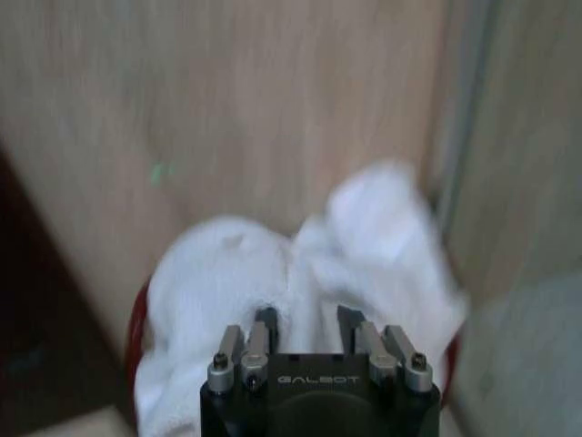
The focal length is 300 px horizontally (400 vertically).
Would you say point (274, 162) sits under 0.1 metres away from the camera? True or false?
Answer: false
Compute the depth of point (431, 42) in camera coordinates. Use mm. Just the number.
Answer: 322
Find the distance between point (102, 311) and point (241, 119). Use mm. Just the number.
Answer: 273
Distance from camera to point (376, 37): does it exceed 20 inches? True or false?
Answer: false
